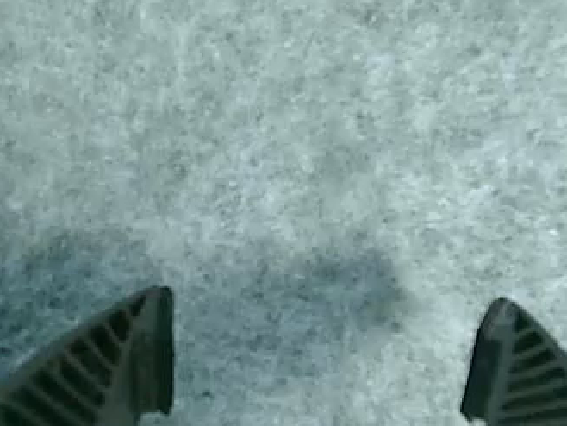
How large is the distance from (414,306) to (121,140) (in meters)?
0.063

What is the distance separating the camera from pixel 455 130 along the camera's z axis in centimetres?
15.3

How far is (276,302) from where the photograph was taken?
145mm

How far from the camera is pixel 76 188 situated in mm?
143

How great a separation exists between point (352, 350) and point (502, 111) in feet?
0.180

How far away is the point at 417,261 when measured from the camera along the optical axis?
0.148 meters

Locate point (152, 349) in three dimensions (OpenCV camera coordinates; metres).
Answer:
(-0.019, 0.020, 0.116)

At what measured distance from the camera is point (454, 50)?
6.10 inches

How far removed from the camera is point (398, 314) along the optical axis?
147 millimetres

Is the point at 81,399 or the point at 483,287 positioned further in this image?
the point at 483,287

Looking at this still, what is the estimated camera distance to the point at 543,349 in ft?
0.374

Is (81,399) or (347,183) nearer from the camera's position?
(81,399)

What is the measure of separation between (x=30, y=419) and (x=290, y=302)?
0.060 meters

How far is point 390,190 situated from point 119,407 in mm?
69

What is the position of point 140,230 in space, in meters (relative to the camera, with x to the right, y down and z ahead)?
(-0.027, 0.003, 0.144)

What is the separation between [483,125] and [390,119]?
0.059ft

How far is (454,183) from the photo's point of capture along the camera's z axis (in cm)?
15.1

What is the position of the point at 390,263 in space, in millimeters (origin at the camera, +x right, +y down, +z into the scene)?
(20, 9, 148)

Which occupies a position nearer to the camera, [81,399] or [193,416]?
[81,399]

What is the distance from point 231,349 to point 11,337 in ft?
0.131

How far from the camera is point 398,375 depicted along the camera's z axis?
0.145 m
